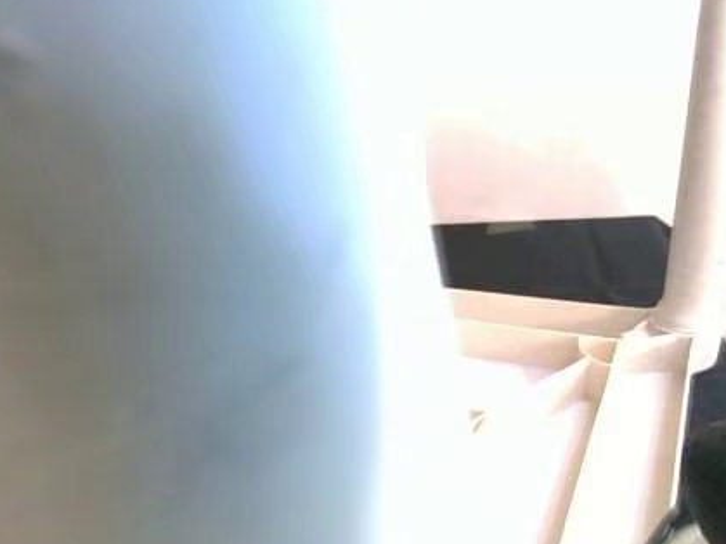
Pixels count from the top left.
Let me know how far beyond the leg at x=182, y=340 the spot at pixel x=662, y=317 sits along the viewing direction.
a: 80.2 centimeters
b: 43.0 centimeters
b
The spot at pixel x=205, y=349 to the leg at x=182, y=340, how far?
0.2 centimeters
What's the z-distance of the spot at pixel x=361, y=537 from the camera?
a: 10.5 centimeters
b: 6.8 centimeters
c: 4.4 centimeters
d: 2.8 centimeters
b
